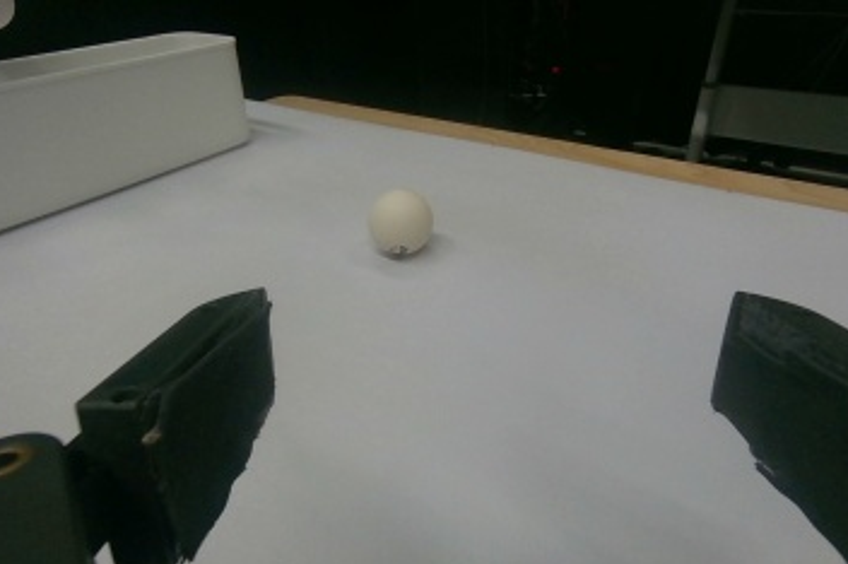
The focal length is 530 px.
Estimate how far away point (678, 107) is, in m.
1.559
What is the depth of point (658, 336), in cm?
25.2
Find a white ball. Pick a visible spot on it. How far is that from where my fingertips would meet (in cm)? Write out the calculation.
Where the fingertips would meet: at (481, 319), depth ~ 11.2 cm
White ball: at (401, 215), depth ~ 30.2 cm
Forward = object depth - fingertip depth = 30.2 - 11.2 = 19.0 cm
Right of the fingertips ~ -3.1 cm
Down from the fingertips ~ -4.8 cm
Straight-line distance = sqrt(forward**2 + right**2 + down**2) = sqrt(19.0**2 + (-3.1)**2 + (-4.8)**2) = 19.8 cm
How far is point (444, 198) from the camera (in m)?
0.389
